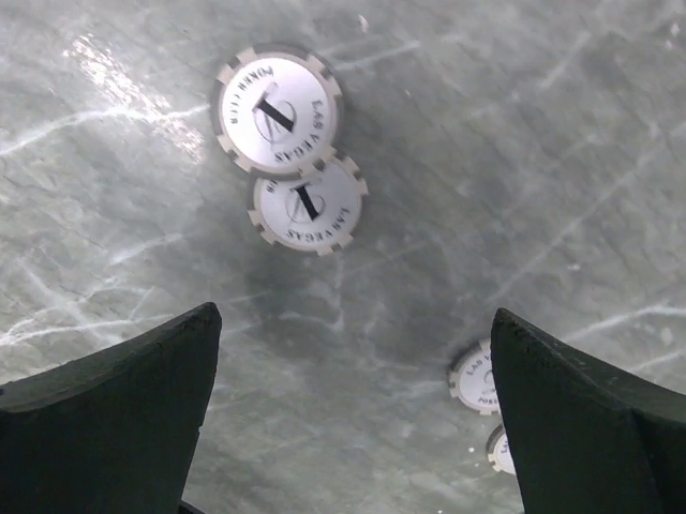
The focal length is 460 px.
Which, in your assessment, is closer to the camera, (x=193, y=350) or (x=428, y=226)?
(x=193, y=350)

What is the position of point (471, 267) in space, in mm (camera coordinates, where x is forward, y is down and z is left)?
(170, 4, -48)

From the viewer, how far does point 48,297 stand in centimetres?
17.1

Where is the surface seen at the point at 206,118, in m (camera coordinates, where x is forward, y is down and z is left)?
(0.145, -0.043, 0.042)

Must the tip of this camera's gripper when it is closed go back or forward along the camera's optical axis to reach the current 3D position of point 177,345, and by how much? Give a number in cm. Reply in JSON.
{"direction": "back", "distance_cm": 3.2}

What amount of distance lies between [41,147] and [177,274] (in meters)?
0.057

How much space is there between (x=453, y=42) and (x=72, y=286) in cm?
15.3

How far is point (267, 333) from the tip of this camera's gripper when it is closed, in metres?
0.046

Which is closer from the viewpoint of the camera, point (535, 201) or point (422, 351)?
point (535, 201)

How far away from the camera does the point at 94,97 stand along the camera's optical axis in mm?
142

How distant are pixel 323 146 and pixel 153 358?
0.081m

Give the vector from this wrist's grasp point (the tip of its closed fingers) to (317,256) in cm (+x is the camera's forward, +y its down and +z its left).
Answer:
(1.6, -1.9, 1.3)

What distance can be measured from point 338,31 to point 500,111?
5.6cm

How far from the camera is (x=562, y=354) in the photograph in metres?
0.098

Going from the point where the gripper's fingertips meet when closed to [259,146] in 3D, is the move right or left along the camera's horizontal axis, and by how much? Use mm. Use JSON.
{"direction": "left", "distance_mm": 30}

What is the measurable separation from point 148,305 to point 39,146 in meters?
0.062

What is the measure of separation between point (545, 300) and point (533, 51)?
0.091 m

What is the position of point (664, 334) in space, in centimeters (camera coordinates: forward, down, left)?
(18.6, 3.3, -13.6)

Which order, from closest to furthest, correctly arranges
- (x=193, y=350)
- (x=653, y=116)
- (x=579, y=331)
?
(x=193, y=350), (x=653, y=116), (x=579, y=331)

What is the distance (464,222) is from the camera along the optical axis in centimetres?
16.2

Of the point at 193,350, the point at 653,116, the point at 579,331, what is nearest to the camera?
the point at 193,350

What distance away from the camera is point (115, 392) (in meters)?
0.089

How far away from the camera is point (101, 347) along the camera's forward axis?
0.593 feet

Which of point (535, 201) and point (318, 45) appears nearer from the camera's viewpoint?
point (318, 45)

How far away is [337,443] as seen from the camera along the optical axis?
0.206 meters

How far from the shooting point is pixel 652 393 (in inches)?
3.04

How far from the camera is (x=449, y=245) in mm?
165
